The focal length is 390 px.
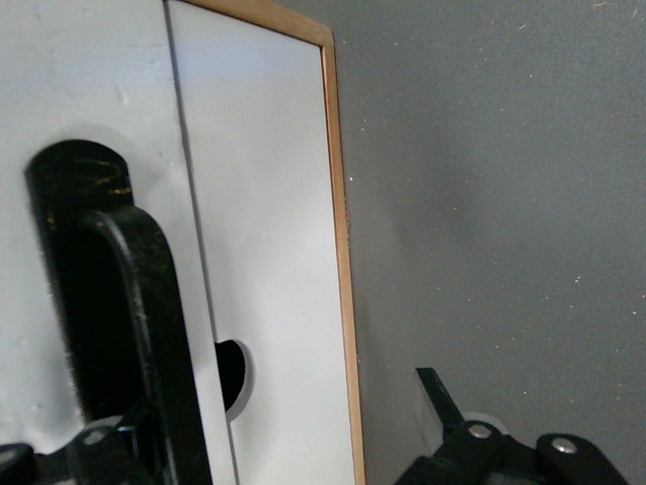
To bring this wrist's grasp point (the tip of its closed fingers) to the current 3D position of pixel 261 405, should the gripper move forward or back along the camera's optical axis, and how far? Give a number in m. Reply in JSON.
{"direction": "forward", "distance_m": 0.025}

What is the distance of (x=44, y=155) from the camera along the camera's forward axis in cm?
11.2

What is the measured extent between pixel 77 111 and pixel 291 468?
0.196 m

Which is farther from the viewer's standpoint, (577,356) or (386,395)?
(386,395)

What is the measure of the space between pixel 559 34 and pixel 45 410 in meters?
0.243

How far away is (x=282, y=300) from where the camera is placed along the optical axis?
0.658 ft

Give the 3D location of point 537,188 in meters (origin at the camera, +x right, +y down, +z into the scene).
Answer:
(0.104, -0.029, 0.191)

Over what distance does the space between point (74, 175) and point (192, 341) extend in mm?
73

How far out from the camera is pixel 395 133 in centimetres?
22.5

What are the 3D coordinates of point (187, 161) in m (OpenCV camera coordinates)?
(-0.054, -0.033, 0.152)

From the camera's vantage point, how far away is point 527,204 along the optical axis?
0.195 metres

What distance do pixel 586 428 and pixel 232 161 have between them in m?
0.222

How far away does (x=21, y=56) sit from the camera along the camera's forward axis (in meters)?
0.108

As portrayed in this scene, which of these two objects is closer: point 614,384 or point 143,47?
point 143,47

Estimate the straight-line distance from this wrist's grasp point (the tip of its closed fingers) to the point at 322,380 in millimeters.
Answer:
81

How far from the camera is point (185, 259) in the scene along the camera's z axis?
0.495 feet

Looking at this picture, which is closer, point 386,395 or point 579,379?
point 579,379

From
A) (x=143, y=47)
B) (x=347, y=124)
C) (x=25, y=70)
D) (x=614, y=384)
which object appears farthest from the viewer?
(x=347, y=124)

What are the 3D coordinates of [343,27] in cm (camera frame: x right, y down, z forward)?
(1.0, -12.9, 22.8)

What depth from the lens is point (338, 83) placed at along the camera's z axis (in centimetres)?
23.8

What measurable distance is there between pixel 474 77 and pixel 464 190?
0.186ft

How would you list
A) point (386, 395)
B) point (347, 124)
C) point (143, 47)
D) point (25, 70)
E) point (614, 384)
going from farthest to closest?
point (386, 395), point (347, 124), point (614, 384), point (143, 47), point (25, 70)

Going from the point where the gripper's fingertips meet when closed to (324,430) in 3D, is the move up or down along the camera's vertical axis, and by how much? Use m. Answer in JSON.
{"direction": "down", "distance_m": 0.055}

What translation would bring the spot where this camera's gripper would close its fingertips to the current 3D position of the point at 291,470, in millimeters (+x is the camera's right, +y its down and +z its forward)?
(-9, 60, 48)

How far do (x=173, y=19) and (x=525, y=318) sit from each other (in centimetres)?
21.4

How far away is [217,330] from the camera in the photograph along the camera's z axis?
165mm

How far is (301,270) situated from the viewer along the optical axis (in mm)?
216
